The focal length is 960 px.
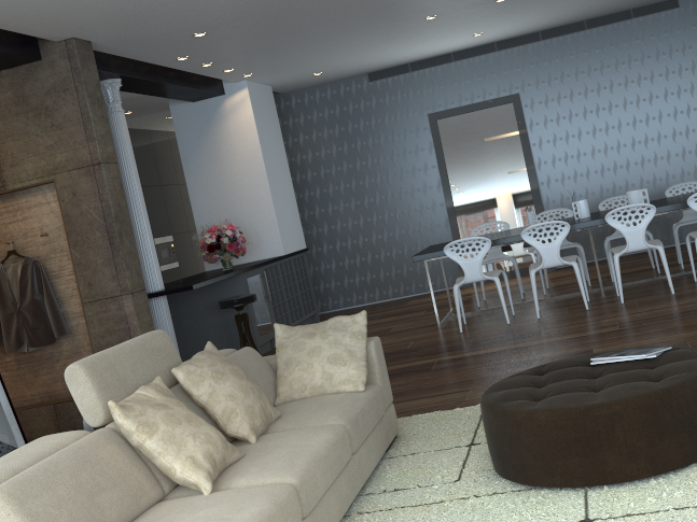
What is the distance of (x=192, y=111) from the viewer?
36.5 feet

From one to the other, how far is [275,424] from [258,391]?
19 cm

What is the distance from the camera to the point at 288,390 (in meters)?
4.95

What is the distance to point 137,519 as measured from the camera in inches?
135

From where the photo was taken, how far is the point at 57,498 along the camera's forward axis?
313 centimetres

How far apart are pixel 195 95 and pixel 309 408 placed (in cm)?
662

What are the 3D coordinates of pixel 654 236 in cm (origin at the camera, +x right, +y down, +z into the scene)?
(383, -31, 1181)

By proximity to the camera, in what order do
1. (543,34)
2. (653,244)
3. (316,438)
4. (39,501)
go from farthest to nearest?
(543,34), (653,244), (316,438), (39,501)

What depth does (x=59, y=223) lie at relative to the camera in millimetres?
7492

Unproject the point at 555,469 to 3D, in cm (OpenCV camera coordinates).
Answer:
(82, 83, 381)

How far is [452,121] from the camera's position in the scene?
12216 millimetres

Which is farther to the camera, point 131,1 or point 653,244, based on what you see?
point 653,244

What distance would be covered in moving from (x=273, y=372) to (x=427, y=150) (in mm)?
7627

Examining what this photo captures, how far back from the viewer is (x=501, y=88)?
475 inches

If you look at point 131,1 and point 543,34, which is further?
point 543,34

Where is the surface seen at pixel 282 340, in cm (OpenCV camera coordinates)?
(-35, 43, 517)

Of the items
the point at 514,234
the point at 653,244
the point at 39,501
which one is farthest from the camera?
the point at 514,234

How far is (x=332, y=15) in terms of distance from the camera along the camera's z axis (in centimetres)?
834

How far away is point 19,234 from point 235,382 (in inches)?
155

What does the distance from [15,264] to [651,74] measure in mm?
7878

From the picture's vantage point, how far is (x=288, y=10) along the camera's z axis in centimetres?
777

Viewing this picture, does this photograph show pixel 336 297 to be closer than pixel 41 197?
No

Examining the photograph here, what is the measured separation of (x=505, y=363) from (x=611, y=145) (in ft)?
19.4
